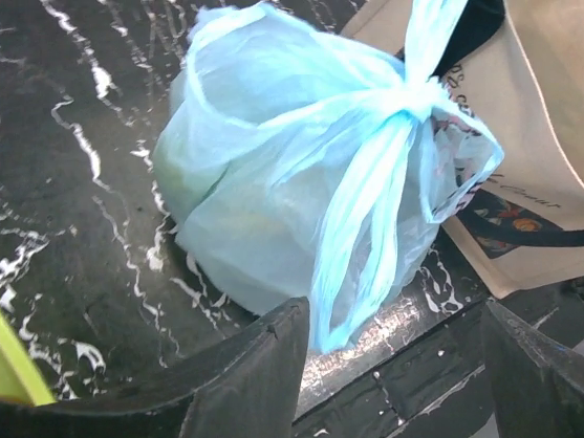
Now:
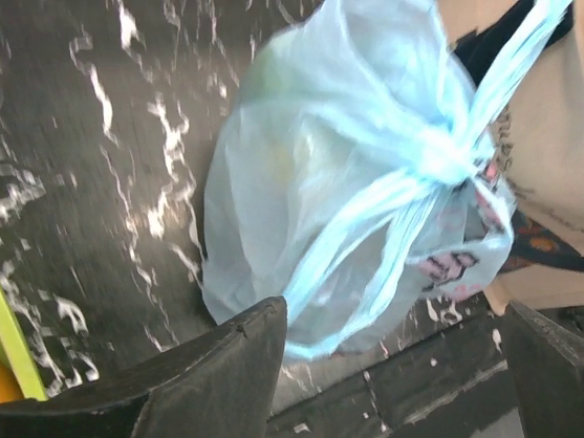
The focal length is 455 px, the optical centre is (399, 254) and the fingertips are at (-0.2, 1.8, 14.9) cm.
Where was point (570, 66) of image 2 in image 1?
[512, 51]
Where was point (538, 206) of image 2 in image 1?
[510, 188]
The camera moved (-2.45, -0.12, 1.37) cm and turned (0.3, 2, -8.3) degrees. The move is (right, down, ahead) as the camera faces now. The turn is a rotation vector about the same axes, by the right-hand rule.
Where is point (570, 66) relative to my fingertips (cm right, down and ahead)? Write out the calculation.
Same point in image 1: (512, 51)
Lens distortion: small
With the camera's turn undone = (512, 51) rotated by (-0.3, -2, 8.3) degrees = (523, 73)
Parallax in x = 523 - 570 = -47 px
Pixels from centre = 523 - 399 = 124 px
Depth = (focal length * move right - pixels from centre * move ahead) / parallax = (455 * (-2.45) - 124 * 1.37) / (-47) = (-1114.75 - 169.88) / (-47) = -1284.63 / (-47) = 27.3 cm
Right of the camera ~ 10.3 cm
Down from the camera ~ -11.4 cm
From the fingertips = (right, down, depth) - fingertips = (10.3, -11.4, 27.3) - (-0.2, 1.8, 14.9) = (10.5, -13.2, 12.4) cm
If I closed now, would that point be between the fingertips? no
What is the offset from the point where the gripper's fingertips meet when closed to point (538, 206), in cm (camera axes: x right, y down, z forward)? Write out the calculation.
Same point in image 1: (510, 188)
Lens distortion: small
With the camera's turn undone = (510, 188) rotated by (-0.3, -2, 8.3) degrees = (501, 206)
Parallax in x = 501 - 538 = -37 px
Pixels from centre = 501 - 399 = 102 px
Depth = (focal length * move right - pixels from centre * move ahead) / parallax = (455 * (-2.45) - 102 * 1.37) / (-37) = (-1114.75 - 139.74) / (-37) = -1254.49 / (-37) = 33.9 cm
Right of the camera = (x - centre x) * depth / focal length = (538 - 399) * 33.9 / 455 = 10.4 cm
Down from the camera = (y - centre y) * depth / focal length = (206 - 254) * 33.9 / 455 = -3.6 cm
From the fingertips = (right, down, depth) - fingertips = (10.4, -3.6, 33.9) - (-0.2, 1.8, 14.9) = (10.6, -5.4, 19.0) cm
If I closed now, would that point be between the fingertips? no
